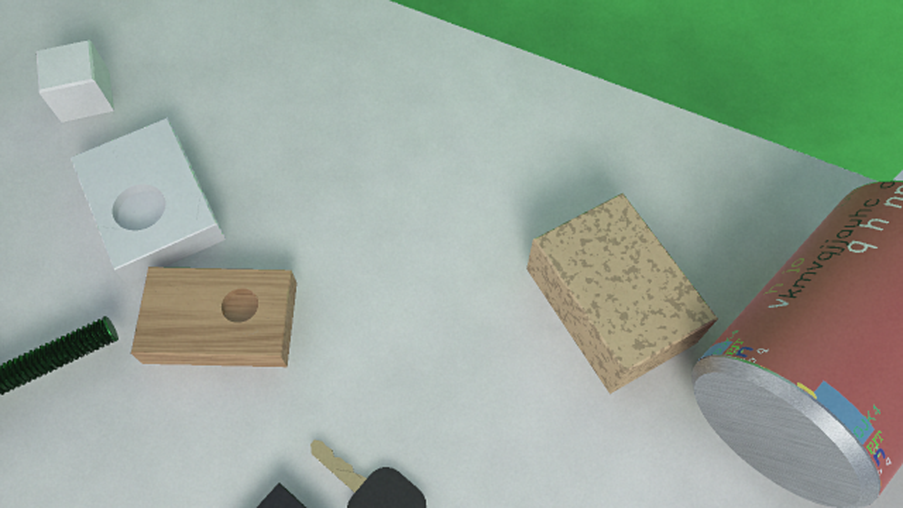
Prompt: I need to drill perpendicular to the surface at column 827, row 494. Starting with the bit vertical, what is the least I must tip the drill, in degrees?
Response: About 90 deg

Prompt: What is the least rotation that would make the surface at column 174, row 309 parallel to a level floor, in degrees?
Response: About 0 deg

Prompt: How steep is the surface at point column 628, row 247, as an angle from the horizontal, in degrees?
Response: About 0 deg

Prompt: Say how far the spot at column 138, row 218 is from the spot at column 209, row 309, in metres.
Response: About 0.061 meters

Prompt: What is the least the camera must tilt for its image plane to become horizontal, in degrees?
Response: About 25 deg

